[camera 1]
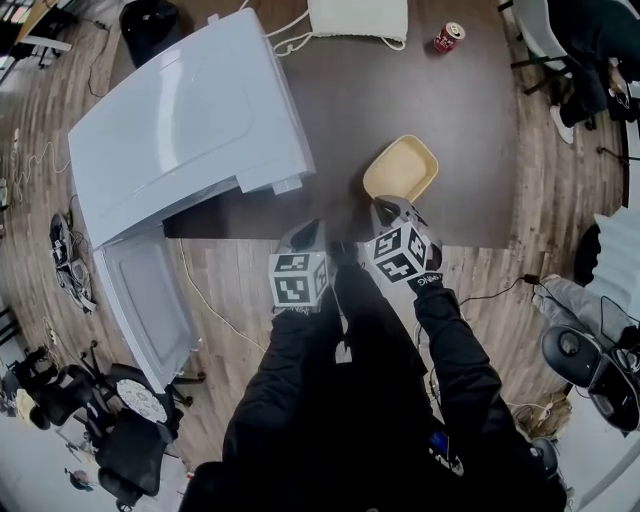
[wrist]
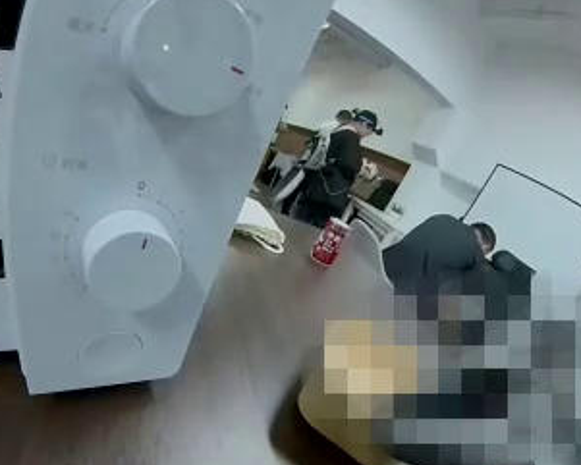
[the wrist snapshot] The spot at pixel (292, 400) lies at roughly 21.5 cm from the camera.
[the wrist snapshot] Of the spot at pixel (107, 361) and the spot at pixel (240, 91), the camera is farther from the spot at pixel (107, 361).
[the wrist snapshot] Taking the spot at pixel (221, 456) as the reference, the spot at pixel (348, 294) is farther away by 37.0 cm.
